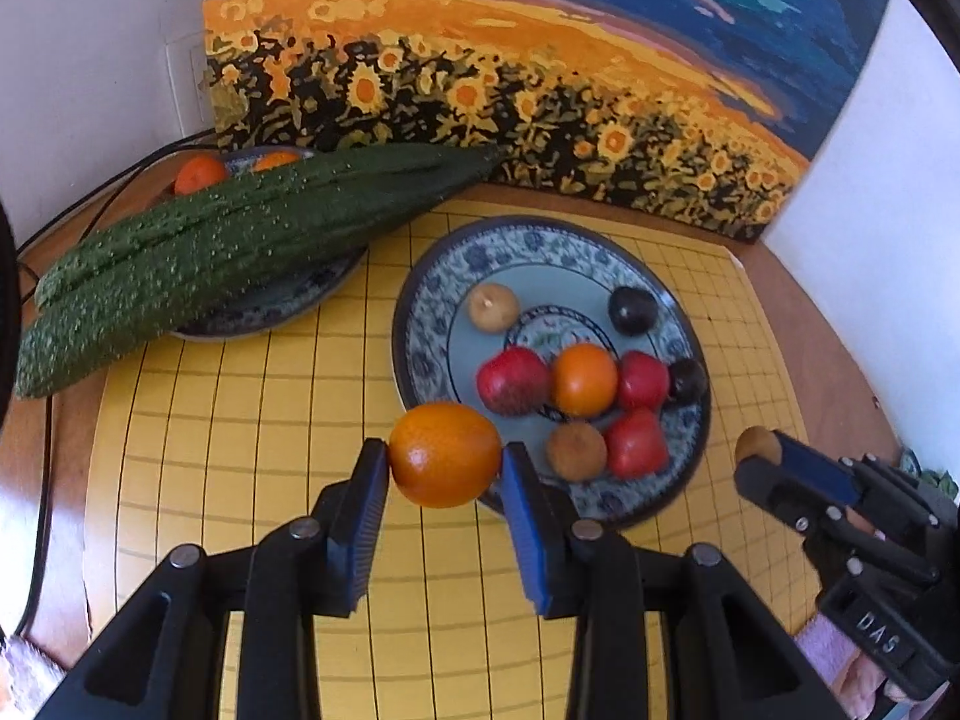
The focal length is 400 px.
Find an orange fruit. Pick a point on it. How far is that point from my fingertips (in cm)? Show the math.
Where the fingertips would meet: at (440, 452), depth ~ 13.1 cm
Orange fruit: at (444, 452), depth ~ 10.9 cm
Ahead = object depth - fingertip depth = 10.9 - 13.1 = -2.2 cm
Right of the fingertips ~ 0.1 cm
Down from the fingertips ~ -0.6 cm
Distance = sqrt(ahead**2 + right**2 + down**2) = sqrt((-2.2)**2 + 0.1**2 + (-0.6)**2) = 2.3 cm
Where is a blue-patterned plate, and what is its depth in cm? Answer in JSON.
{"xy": [562, 270], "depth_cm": 22.9}
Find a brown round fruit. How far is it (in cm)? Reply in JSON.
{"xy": [576, 452], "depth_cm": 15.5}
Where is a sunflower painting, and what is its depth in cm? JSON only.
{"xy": [661, 55], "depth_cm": 18.0}
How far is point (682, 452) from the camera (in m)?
0.175
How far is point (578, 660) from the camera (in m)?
0.048
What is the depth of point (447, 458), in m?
0.109
